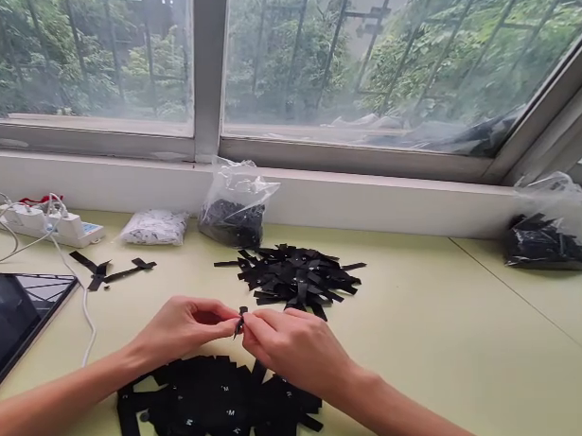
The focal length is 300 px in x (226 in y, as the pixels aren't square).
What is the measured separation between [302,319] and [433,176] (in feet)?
2.291

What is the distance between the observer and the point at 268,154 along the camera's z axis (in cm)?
76.1

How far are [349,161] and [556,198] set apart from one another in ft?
1.337

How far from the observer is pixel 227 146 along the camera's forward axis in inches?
27.80

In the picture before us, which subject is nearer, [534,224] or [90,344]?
[90,344]

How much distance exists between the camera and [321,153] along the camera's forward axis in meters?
0.790

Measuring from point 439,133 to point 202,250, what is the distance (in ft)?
1.995

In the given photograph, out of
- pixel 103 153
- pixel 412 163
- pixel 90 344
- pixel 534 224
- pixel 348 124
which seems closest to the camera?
pixel 90 344

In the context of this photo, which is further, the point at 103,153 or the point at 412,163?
the point at 412,163

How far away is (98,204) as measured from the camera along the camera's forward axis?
67.9cm

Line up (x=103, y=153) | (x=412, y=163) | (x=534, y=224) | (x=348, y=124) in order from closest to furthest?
(x=103, y=153) < (x=534, y=224) < (x=412, y=163) < (x=348, y=124)

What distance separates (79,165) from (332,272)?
67.3cm

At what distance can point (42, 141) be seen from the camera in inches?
23.02

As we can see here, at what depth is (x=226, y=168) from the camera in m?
0.487

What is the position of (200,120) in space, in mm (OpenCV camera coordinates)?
(-184, -256, 609)

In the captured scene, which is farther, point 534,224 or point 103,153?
point 534,224

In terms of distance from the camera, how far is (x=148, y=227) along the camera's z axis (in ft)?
1.719

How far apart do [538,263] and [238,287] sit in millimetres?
598

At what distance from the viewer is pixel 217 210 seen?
0.505 m

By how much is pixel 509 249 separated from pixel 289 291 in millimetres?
515

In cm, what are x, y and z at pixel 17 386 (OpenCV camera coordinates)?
(-27.8, 22.7, 23.3)

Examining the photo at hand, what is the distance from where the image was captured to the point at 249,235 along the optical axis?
556mm

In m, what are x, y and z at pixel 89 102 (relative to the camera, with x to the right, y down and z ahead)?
(-2.794, -2.126, 3.990)
